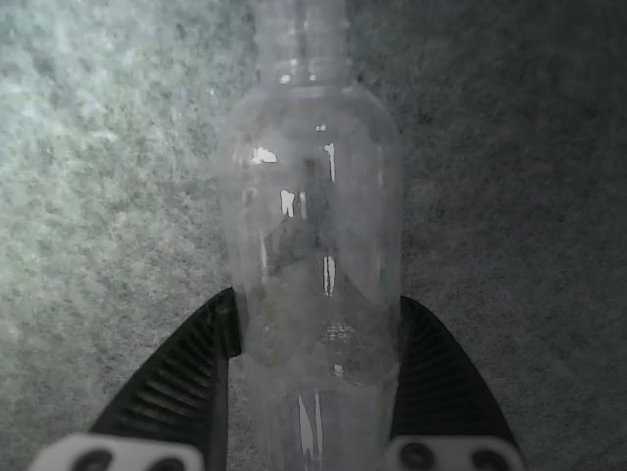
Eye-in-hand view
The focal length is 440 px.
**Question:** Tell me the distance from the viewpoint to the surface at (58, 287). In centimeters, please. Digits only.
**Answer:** 13.3

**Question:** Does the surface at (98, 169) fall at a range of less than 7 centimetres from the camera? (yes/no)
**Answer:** No

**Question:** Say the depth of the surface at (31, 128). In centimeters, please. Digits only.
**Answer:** 11.6

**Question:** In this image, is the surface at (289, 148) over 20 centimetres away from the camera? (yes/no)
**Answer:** No

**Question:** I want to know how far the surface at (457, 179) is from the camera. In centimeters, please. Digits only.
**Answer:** 12.7

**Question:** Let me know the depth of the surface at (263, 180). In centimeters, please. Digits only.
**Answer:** 11.5

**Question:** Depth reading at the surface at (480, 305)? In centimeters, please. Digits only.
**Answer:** 14.3

